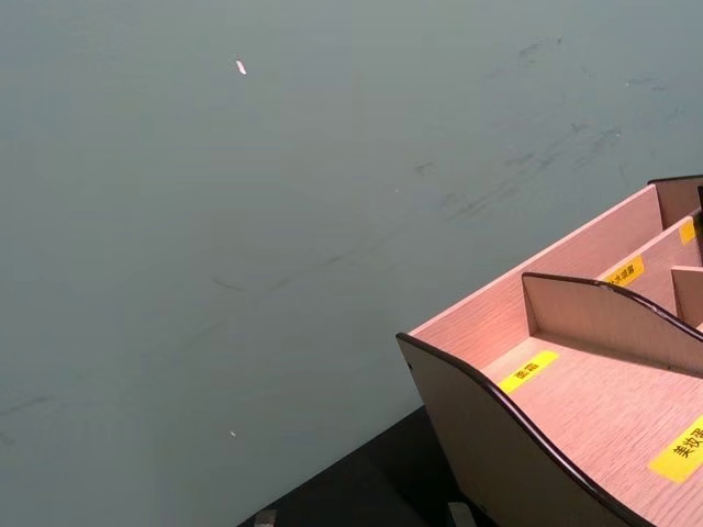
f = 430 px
[request] Looking at this photo, would you say the point at (173, 397) is nearer to the camera than the point at (526, 174)?
(A) No
(B) Yes
[reply] (B)
[request] Determine whether the point at (419, 122) is located at a distance greater than 21 cm from the camera.
(A) No
(B) Yes
[reply] (B)
[request] How far is the point at (214, 327) to the point at (526, 174)?
(A) 15 cm
(B) 7 cm
(C) 33 cm
(D) 3 cm
[reply] (C)
[request] I'd like to know the distance between the point at (419, 122) and the point at (173, 397).
(A) 8 cm
(B) 16 cm
(C) 32 cm
(D) 4 cm
[reply] (C)
[request] I need the actual distance from the point at (349, 481) to the point at (97, 492), not the on-screen one.
(A) 22 cm
(B) 10 cm
(C) 100 cm
(D) 47 cm
[reply] (A)
[request] What is the depth value of the point at (97, 492)?
(A) 18 cm
(B) 37 cm
[reply] (B)
[request] What's the camera's distance to the point at (349, 481)?
(A) 36 cm
(B) 17 cm
[reply] (A)
[request] If I'm looking through this camera, how far away is the point at (214, 327)?
(A) 37 cm
(B) 174 cm
(C) 80 cm
[reply] (A)
